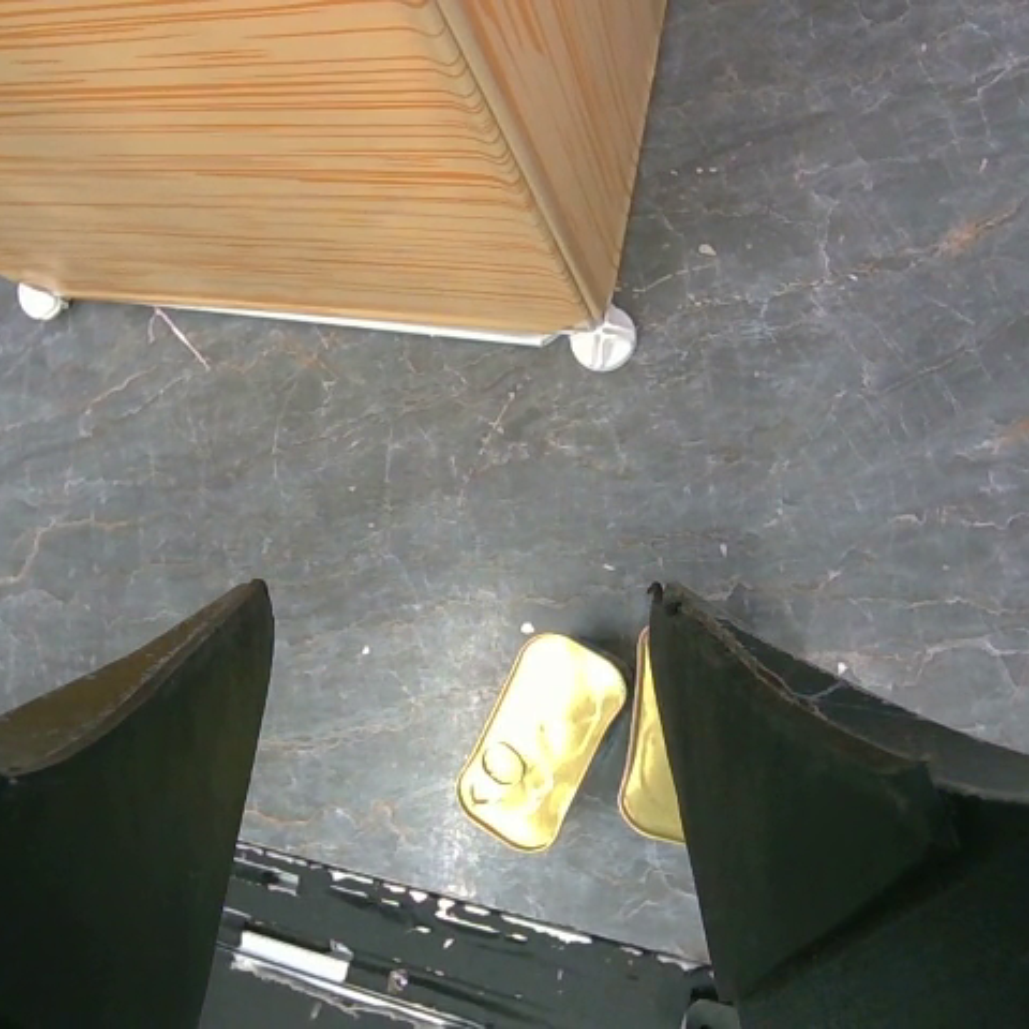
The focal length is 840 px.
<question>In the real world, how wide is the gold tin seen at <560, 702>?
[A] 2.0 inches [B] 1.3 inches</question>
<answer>A</answer>
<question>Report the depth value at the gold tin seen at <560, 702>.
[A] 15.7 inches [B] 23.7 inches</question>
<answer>A</answer>
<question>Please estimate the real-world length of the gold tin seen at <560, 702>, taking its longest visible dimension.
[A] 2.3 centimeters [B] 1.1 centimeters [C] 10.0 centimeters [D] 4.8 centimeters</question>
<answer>C</answer>
